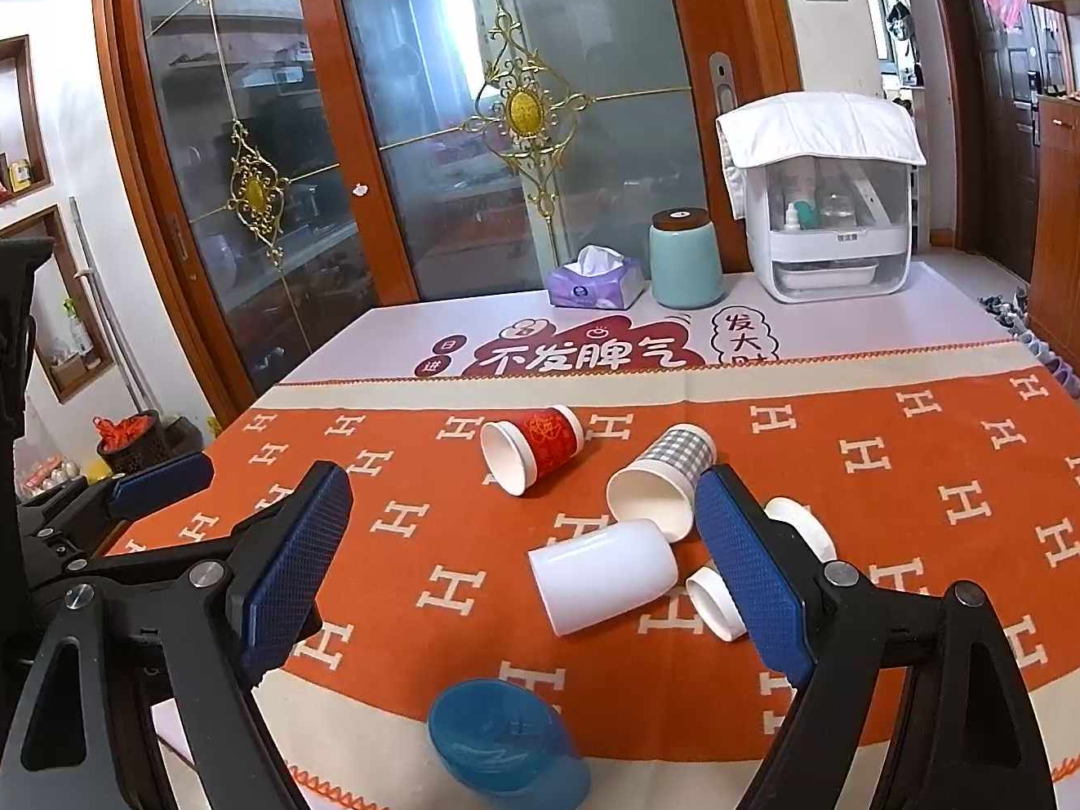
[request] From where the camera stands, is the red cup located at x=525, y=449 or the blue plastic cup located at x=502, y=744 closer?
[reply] blue plastic cup
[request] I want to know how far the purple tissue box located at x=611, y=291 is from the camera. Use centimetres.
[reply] 79.6
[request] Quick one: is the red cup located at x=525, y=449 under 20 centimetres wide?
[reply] yes
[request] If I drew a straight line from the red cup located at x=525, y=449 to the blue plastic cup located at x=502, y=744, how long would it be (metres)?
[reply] 0.284
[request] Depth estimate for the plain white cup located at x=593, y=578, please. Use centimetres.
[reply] 30.2
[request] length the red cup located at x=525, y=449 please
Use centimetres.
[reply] 9.9
